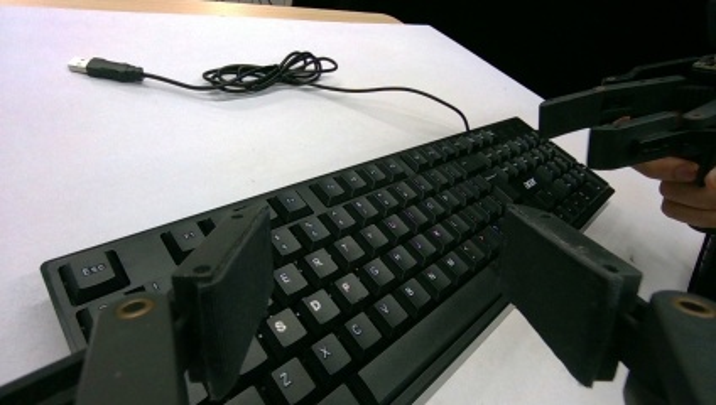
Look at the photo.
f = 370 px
The 3D distance between point (468,132) and point (179,151) comes to twenty-four centimetres.
The 3D distance between point (411,338) and point (441,380) comes to three centimetres.
The 3D distance between point (392,291) and point (431,257) comes to three centimetres.
The scene depth at point (392,291) is nineteen centimetres.
The range from the camera to point (257,134) is twenty-seven centimetres.
For point (411,338) versus point (431,257), the deeper object is point (431,257).
